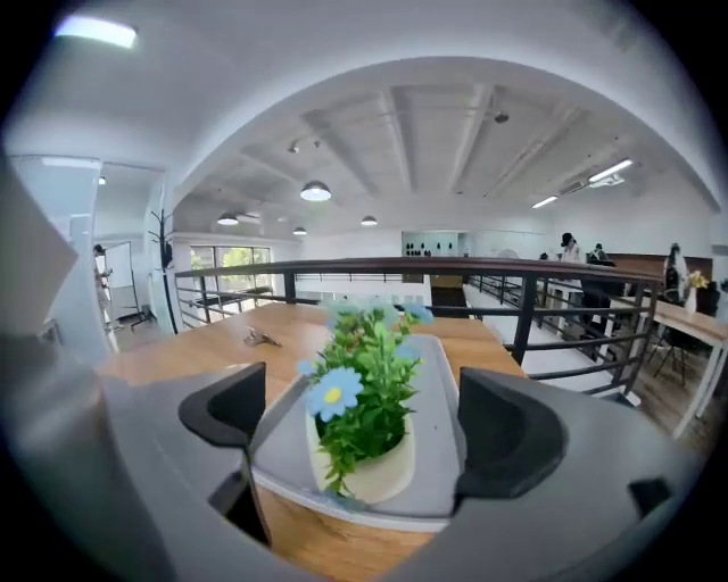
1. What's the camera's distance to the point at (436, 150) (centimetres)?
360.0 centimetres
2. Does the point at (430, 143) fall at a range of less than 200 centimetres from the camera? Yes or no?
No
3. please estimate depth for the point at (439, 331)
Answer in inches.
20.8 inches
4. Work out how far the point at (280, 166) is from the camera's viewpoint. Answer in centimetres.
373.5 centimetres
